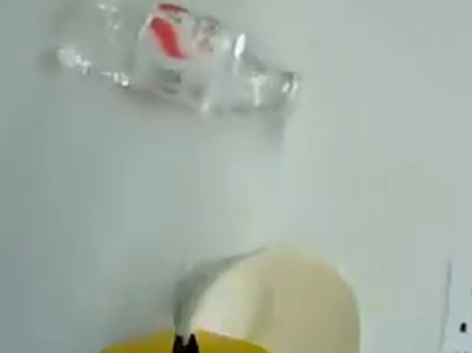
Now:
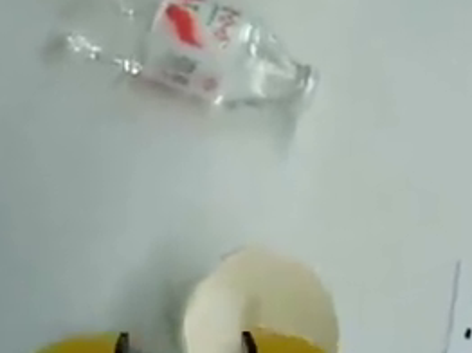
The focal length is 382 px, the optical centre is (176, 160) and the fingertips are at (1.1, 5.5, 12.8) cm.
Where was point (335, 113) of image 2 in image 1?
[328, 113]
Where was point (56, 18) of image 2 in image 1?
[49, 33]
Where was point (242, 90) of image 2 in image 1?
[229, 97]
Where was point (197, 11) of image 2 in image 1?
[180, 24]
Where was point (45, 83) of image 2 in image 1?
[42, 95]
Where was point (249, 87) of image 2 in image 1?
[237, 93]
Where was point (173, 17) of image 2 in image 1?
[158, 30]
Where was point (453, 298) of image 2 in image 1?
[447, 292]
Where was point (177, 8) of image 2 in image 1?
[161, 21]
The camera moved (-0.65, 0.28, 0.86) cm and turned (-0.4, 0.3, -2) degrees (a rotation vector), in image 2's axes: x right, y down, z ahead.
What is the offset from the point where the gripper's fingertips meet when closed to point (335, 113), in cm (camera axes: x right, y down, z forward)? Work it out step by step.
Same point in image 1: (328, 113)
Lens distortion: too large to triangulate
Depth by eye ≈ 27.0 cm
Right of the camera ≈ 12.1 cm
Down from the camera ≈ -3.6 cm
From the fingertips = (right, down, depth) − fingertips = (12.1, -3.6, 27.0) − (1.1, 5.5, 12.8) = (11.0, -9.1, 14.2) cm
Would the fingertips close on that exact spot? no
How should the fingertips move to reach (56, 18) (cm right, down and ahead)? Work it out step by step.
Same point in image 1: (49, 33)
Lens distortion: too large to triangulate
Depth by eye ≈ 25.9 cm
Right of the camera ≈ -8.8 cm
Down from the camera ≈ -10.5 cm
From the fingertips = (right, down, depth) − fingertips = (-8.8, -10.5, 25.9) − (1.1, 5.5, 12.8) = (-9.9, -16.0, 13.1) cm
Would the fingertips close on that exact spot? no
